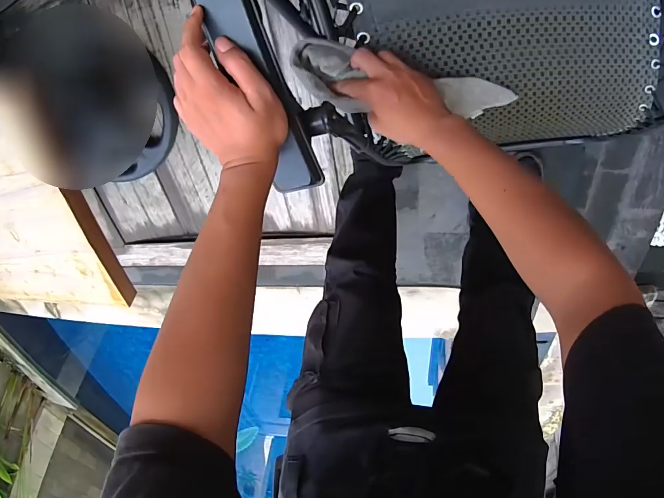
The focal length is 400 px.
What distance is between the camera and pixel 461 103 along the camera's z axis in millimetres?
503

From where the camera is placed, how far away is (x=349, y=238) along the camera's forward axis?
743 millimetres

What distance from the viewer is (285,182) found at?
16.34 inches

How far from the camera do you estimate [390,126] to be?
0.428m

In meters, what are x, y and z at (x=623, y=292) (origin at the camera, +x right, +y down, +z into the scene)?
(0.213, 0.029, 0.237)

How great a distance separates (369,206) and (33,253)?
2.330 feet

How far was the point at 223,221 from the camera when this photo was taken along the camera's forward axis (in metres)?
0.313

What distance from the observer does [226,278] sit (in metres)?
0.300

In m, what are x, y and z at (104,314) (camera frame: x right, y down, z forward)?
(-1.129, 0.314, 1.751)

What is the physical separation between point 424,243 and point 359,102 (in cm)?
79.8

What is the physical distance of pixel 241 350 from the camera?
0.305 metres

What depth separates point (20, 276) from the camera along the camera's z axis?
0.743 meters

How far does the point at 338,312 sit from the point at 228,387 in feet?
1.250

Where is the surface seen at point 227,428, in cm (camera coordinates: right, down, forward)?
(-7.8, 13.3, 27.3)

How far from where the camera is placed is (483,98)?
0.491m
